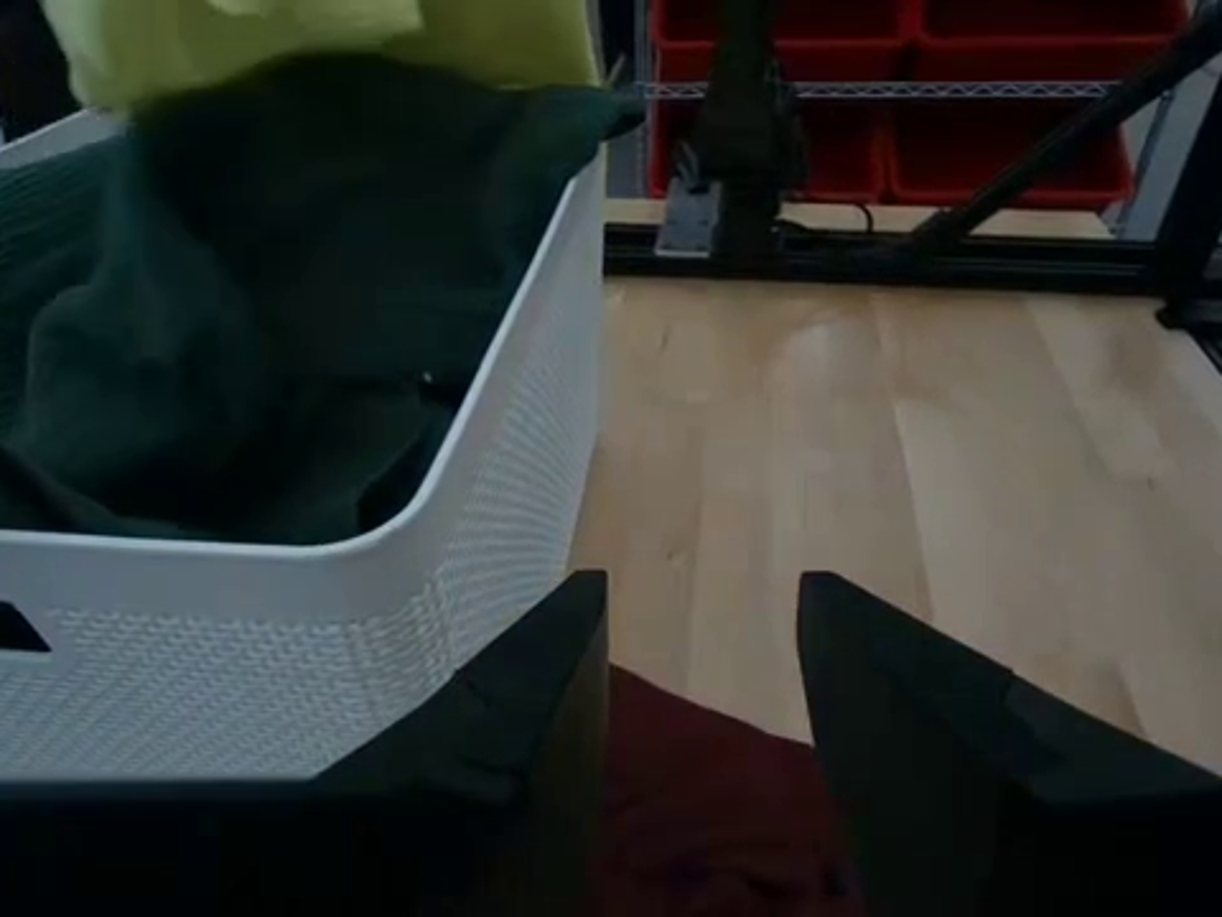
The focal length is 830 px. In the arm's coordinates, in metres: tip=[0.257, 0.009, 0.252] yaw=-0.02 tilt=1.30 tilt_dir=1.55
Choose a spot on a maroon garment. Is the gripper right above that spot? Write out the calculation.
Maroon garment: at (724, 849)
Spot straight below the gripper: below the image
Offset right in the image ≈ 0.026 m
Offset up in the image ≈ 0.099 m
Image right, in the arm's axes = (cos(yaw), sin(yaw)) = (cos(-0.02), sin(-0.02)) = (1.000, -0.020)
Image up, in the arm's axes = (-sin(yaw), cos(yaw)) = (0.020, 1.000)
Move = offset right * image right + offset up * image up = 0.026 * (1.000, -0.020) + 0.099 * (0.020, 1.000) = (0.028, 0.098) m
New position = tip + move = (0.257, 0.009) + (0.028, 0.098) = (0.285, 0.107) m
Distance to move = sqrt(0.028^2 + 0.098^2) = 0.102 m
Lined up (within 0.02 m)? 0.102 >= 0.02, so no
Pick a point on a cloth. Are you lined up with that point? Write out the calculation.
Cloth: at (238, 278)
Spot straight below the gripper: below the image
Offset right in the image ≈ -0.172 m
Offset up in the image ≈ 0.239 m
Image right, in the arm's axes = (cos(yaw), sin(yaw)) = (cos(-0.02), sin(-0.02)) = (1.000, -0.020)
Image up, in the arm's axes = (-sin(yaw), cos(yaw)) = (0.020, 1.000)
Move = offset right * image right + offset up * image up = -0.172 * (1.000, -0.020) + 0.239 * (0.020, 1.000) = (-0.167, 0.242) m
New position = tip + move = (0.257, 0.009) + (-0.167, 0.242) = (0.090, 0.251) m
Distance to move = sqrt((-0.167)^2 + 0.242^2) = 0.294 m
Lined up (within 0.02 m)? 0.294 >= 0.02, so no
